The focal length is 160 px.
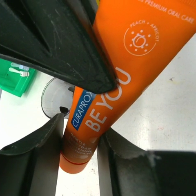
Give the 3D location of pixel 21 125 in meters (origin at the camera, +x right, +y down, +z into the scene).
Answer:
(-0.255, 0.090, 0.512)

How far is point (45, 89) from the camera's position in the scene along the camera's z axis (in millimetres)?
304

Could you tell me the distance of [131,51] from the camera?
2.92 inches

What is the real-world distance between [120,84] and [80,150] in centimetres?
6.3

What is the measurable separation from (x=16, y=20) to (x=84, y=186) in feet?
1.270

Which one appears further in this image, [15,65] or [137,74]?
[15,65]

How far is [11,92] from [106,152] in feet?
1.659

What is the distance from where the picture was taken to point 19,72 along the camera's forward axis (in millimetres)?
483

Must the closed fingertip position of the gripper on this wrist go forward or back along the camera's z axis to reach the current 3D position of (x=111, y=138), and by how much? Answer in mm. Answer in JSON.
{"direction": "back", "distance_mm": 58}

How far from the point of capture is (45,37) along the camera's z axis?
0.248 feet

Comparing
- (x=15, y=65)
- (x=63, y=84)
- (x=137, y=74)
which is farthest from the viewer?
(x=15, y=65)

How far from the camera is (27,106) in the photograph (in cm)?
51.6

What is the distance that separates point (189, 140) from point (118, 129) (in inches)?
5.34

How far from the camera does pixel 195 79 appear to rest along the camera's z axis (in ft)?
1.048

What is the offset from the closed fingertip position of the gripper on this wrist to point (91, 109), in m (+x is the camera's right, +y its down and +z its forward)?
(0.013, -0.012, -0.053)

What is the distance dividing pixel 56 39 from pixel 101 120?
52mm

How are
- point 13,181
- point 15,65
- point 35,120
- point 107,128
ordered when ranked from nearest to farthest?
point 13,181
point 107,128
point 35,120
point 15,65

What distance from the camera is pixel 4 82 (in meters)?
0.526

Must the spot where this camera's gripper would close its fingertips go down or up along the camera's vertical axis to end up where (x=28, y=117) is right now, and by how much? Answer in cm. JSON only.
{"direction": "down", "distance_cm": 4.6}

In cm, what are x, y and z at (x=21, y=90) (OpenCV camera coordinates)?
(-24.6, -2.3, 50.0)

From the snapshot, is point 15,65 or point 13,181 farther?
point 15,65

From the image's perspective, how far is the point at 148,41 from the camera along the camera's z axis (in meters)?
0.071

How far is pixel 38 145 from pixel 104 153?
33 mm

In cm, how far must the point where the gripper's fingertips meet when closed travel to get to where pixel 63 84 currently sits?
18.4

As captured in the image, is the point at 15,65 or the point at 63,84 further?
the point at 15,65

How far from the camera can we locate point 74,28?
0.070 meters

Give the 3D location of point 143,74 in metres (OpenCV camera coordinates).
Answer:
(0.022, -0.012, 0.080)
